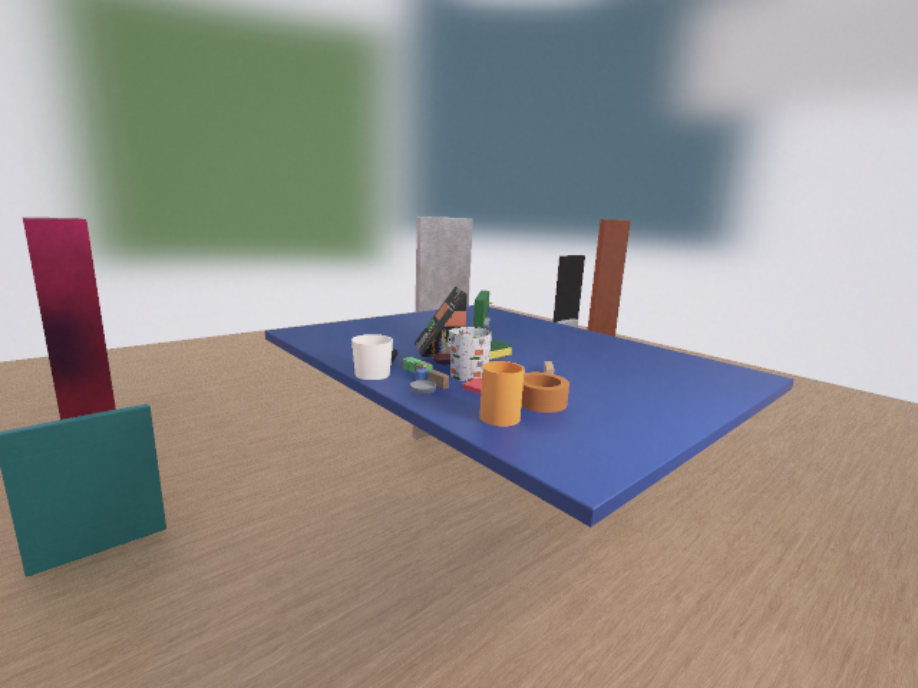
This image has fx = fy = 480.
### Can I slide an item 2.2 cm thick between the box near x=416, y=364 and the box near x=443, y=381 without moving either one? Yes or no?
Yes.

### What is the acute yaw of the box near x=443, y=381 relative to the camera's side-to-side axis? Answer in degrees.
46 degrees.

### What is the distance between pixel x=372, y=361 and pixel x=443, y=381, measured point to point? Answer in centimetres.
17.0 cm.

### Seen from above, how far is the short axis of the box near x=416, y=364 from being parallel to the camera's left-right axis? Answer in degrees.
45 degrees.

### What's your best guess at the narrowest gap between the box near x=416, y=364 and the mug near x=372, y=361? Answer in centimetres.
4.1 cm.

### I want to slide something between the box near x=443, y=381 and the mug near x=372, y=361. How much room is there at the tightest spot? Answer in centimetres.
9.7 cm.

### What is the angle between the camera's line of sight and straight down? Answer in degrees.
75 degrees.

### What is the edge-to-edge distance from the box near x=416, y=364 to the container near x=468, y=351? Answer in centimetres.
4.2 cm.

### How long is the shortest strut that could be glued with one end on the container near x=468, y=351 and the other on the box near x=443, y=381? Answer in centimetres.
5.1 cm.

